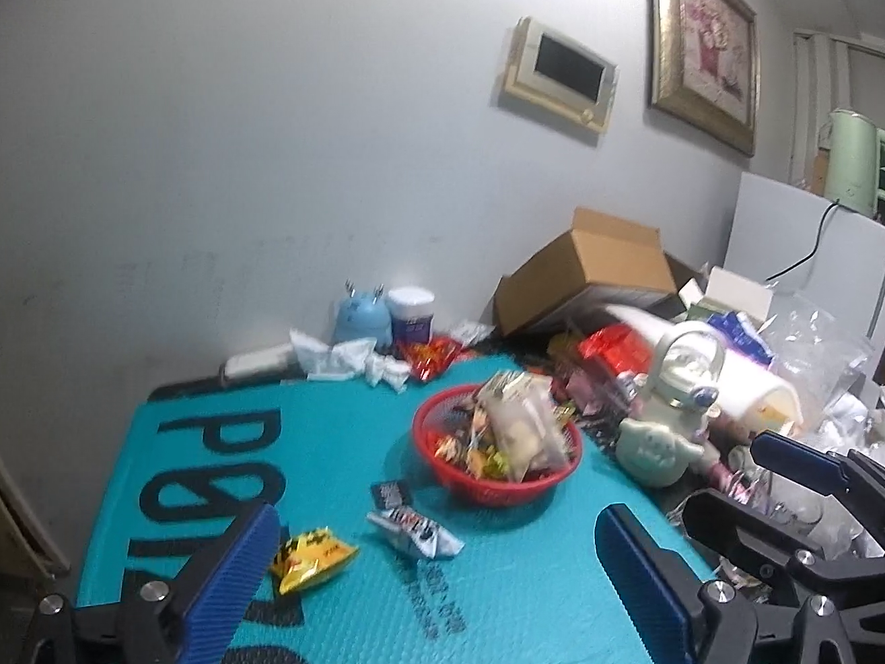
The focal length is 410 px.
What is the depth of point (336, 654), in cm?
26.1
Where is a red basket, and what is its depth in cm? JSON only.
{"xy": [553, 481], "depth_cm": 36.2}
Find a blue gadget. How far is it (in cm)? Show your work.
Pixel: (359, 320)
Edge pixels: (336, 312), (391, 321)
Span in the image = sqrt((391 - 336)^2 + (321 - 312)^2) = 56 px
True span: about 8.3 cm
Depth = focal length * true span / span in the image = 410 * 8.3 / 56 = 60.8 cm
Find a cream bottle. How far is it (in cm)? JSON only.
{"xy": [661, 436], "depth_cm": 38.8}
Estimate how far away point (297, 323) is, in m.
0.627
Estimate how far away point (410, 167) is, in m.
0.570
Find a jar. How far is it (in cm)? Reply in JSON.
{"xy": [411, 313], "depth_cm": 62.6}
